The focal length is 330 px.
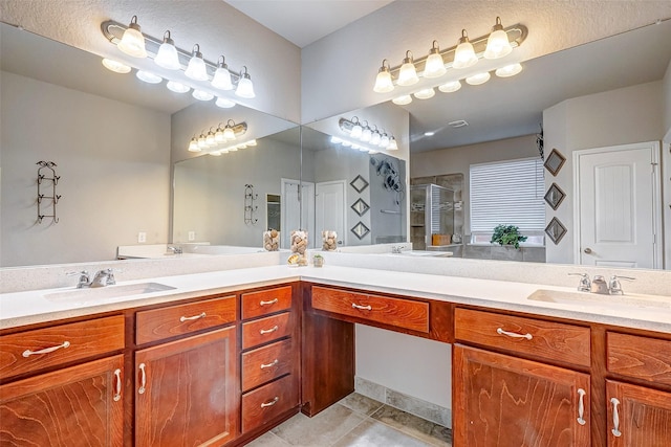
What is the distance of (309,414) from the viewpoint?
6.40 feet

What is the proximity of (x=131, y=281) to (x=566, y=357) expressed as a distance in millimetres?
1943

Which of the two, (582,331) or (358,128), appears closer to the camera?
(582,331)

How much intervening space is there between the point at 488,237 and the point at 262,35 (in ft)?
7.13

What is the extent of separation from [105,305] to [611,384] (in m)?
1.74

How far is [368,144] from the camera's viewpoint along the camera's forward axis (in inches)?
96.5

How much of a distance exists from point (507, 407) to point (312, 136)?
223 cm

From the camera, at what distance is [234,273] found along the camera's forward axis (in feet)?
6.66

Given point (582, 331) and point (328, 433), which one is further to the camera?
point (328, 433)

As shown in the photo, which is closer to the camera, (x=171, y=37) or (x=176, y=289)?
(x=176, y=289)

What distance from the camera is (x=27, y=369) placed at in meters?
1.05

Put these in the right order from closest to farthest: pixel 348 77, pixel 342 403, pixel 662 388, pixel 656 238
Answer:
pixel 662 388, pixel 656 238, pixel 342 403, pixel 348 77

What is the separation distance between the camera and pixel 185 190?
2.11 m

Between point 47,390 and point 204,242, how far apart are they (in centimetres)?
120

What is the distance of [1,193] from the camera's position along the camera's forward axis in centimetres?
141

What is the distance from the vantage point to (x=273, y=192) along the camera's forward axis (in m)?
2.66

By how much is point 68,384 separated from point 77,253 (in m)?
0.73

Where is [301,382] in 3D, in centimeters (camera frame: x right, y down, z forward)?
(-20, 93, 194)

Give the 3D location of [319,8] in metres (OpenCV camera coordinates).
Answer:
(-0.11, -1.51, 2.33)

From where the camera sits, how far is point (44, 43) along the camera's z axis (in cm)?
154

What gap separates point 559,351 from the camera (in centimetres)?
114

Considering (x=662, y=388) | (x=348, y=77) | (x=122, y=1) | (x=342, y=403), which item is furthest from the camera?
(x=348, y=77)

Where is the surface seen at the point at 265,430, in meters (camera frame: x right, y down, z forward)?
(-0.37, 1.11, 1.78)
